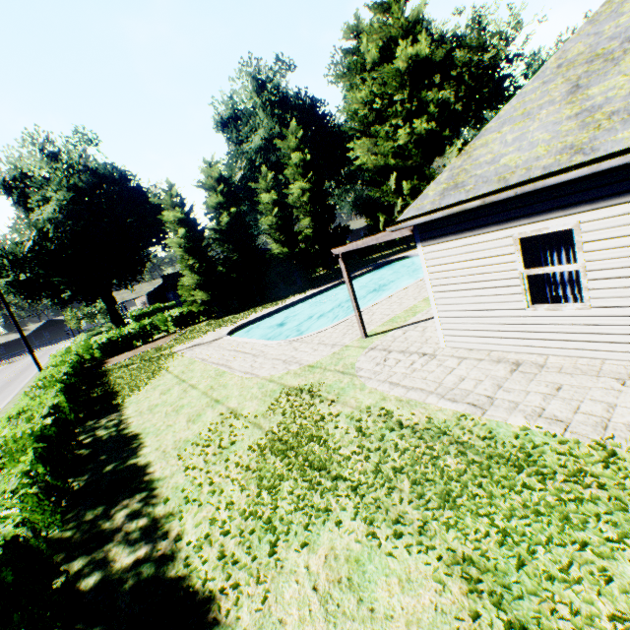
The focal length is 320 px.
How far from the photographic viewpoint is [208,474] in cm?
608

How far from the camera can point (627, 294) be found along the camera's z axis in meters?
5.13

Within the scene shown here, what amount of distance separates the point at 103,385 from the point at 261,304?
46.2 feet

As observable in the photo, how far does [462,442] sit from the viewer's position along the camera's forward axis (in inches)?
188

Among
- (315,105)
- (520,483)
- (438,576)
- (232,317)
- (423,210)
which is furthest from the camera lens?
(315,105)

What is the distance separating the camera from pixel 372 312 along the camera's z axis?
13875 millimetres

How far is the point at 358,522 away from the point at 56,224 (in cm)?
4374

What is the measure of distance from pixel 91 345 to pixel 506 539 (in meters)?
29.8

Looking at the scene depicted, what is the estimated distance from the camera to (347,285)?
10.6m

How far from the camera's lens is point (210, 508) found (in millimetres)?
5172

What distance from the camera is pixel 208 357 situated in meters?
15.3

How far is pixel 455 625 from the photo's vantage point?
2.73 metres

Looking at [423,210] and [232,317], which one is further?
[232,317]

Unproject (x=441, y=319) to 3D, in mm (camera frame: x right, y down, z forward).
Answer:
(3211, 112, 7996)

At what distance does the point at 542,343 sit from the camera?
20.9 feet

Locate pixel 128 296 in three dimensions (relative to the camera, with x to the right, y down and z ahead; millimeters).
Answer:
(-33662, -3286, 56844)

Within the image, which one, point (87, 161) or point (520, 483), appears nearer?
point (520, 483)

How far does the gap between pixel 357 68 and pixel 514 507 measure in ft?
128

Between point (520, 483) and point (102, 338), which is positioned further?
point (102, 338)

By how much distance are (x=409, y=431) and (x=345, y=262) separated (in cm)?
623

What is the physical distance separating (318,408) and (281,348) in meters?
5.82

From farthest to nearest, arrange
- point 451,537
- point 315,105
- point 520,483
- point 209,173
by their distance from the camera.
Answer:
point 315,105 > point 209,173 > point 520,483 > point 451,537

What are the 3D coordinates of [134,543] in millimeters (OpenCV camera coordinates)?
(-2829, 3585, 4934)
